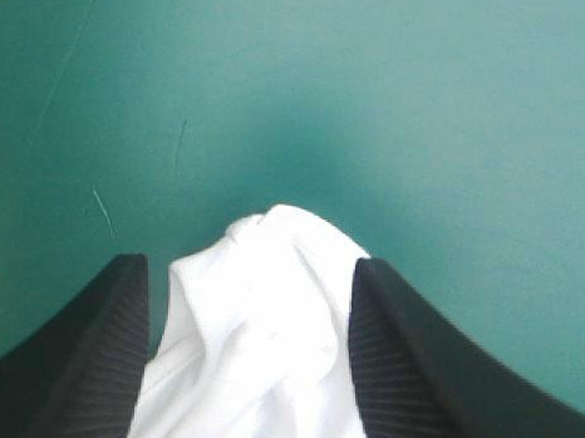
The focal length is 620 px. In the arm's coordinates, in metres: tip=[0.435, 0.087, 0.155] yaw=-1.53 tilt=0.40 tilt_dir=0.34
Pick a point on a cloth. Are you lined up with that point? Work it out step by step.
Cloth: at (247, 387)
Where the gripper would land: (270, 253)
Offset right in the picture ≈ -0.005 m
Offset up in the picture ≈ -0.037 m
Picture right, in the arm's axes = (cos(yaw), sin(yaw)) = (cos(-1.53), sin(-1.53)) = (0.041, -0.999)
Picture up, in the arm's axes = (-sin(yaw), cos(yaw)) = (0.999, 0.041)
Move = offset right × picture right + offset up × picture up = -0.005 × (0.041, -0.999) + (-0.037) × (0.999, 0.041) = (-0.037, 0.003) m
New position = tip + move = (0.435, 0.087) + (-0.037, 0.003) = (0.398, 0.090) m
Length of the move = √((-0.037)² + 0.003²) = 0.037 m
Lined up (within 0.02 m)? 0.037 ≥ 0.02, so no
